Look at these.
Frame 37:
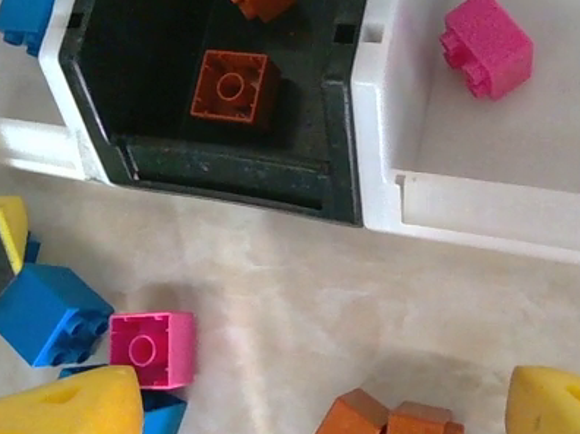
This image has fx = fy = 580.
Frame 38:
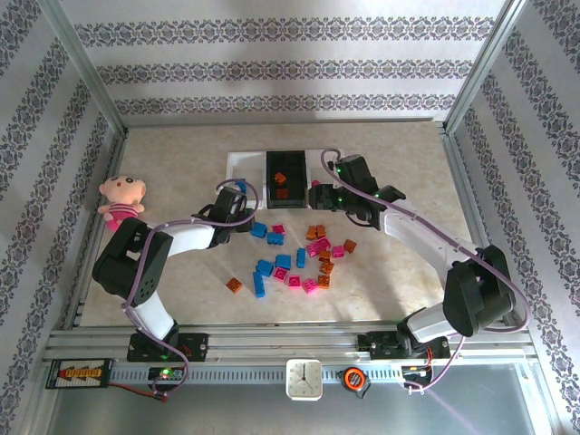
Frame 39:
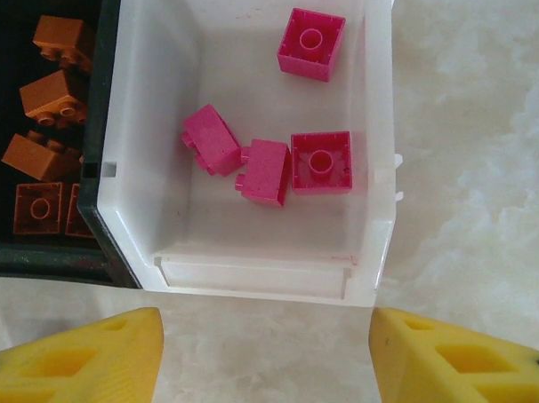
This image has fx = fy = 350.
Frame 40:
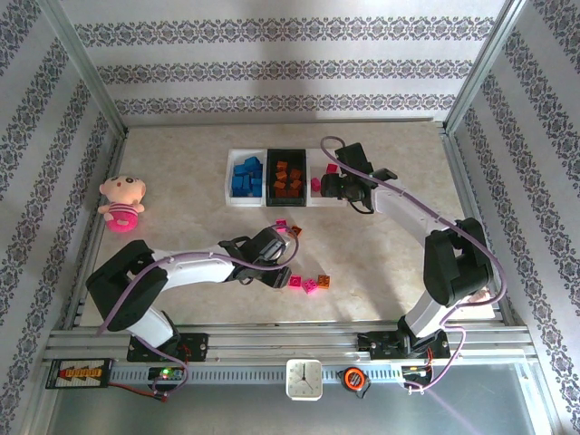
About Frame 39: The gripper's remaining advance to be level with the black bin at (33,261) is 8.9 cm.
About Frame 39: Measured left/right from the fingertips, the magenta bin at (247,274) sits 0.8 cm to the left.
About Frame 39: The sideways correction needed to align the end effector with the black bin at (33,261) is 12.9 cm to the left.
